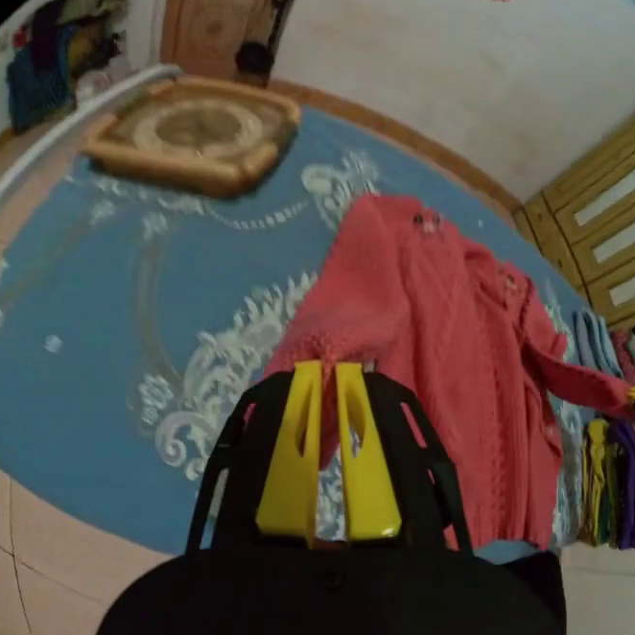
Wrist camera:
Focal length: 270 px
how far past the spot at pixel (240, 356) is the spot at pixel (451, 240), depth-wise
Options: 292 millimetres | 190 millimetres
190 millimetres
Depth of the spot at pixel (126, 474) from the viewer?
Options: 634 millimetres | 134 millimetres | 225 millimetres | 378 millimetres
225 millimetres
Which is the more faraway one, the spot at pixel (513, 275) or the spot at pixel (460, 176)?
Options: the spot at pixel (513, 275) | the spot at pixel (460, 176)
the spot at pixel (460, 176)
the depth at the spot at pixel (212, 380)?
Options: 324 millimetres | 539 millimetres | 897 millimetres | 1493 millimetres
324 millimetres
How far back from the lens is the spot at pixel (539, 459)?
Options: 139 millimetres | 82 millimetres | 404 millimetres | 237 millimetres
404 millimetres
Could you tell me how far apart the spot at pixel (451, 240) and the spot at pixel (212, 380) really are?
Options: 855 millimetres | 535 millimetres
535 millimetres
